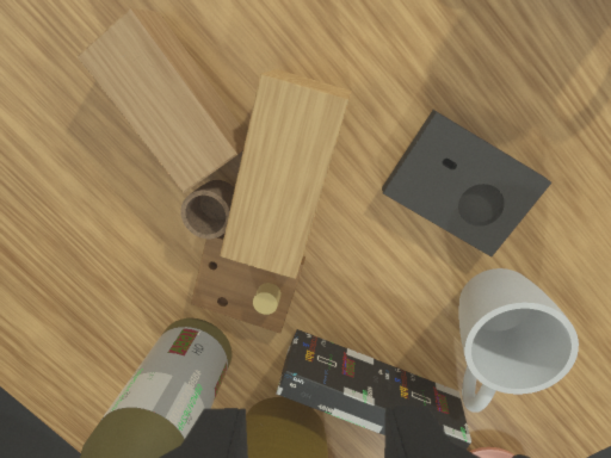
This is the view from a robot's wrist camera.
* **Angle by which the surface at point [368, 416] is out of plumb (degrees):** 90
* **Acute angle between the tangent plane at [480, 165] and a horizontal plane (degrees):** 0
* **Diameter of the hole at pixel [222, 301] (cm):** 0.9
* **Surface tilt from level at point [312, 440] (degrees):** 84
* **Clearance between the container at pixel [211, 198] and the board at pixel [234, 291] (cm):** 0.5
